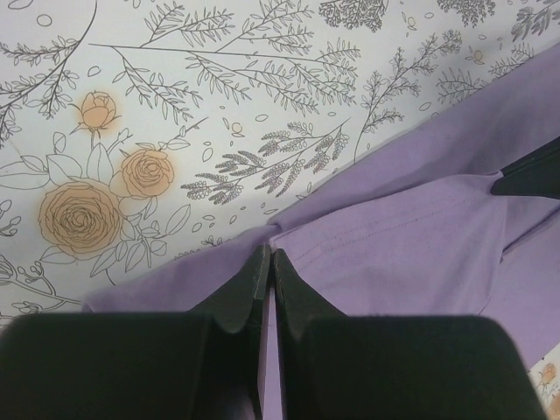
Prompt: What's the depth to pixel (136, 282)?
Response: It's roughly 18.7 centimetres from the lens.

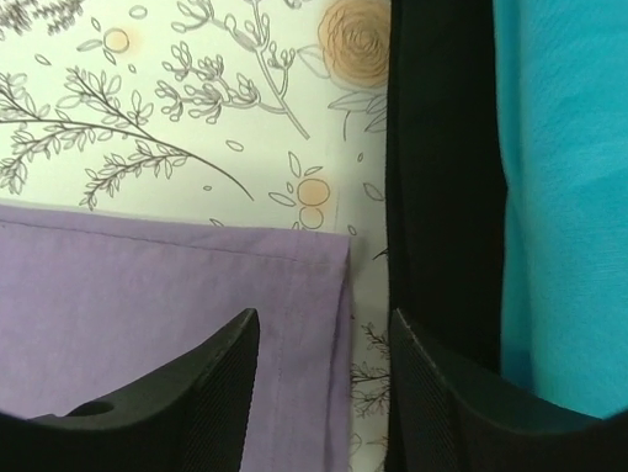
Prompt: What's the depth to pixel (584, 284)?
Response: It's roughly 10.0 centimetres from the lens.

